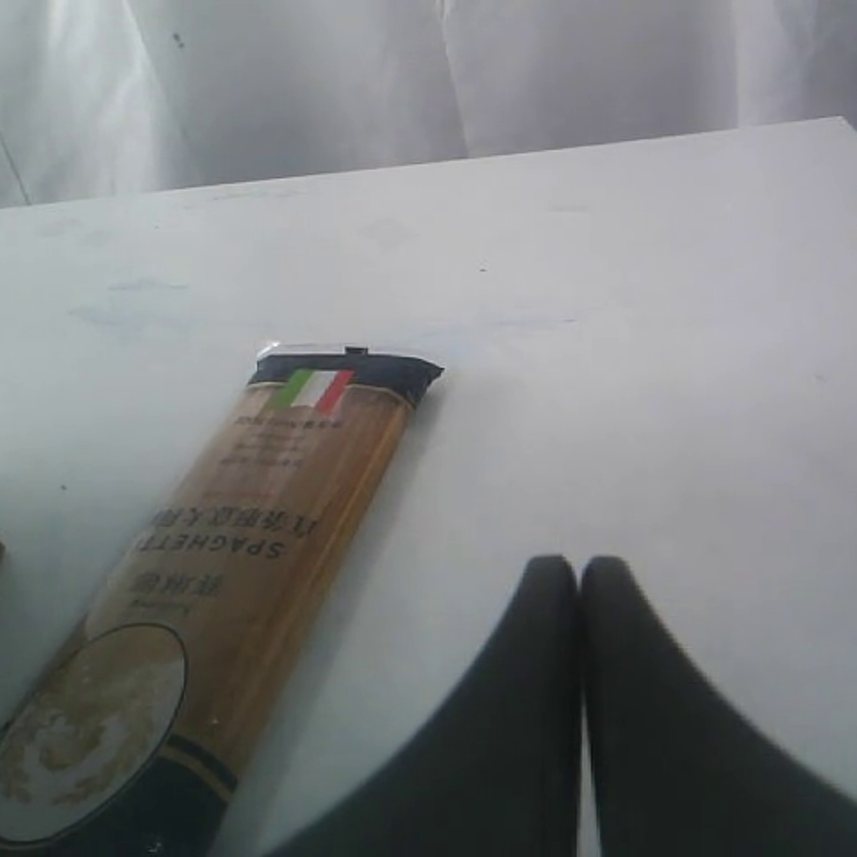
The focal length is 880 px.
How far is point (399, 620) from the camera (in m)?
0.333
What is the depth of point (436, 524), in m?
0.374
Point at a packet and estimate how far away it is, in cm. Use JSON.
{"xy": [243, 572], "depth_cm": 31.5}
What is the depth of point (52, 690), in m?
0.284
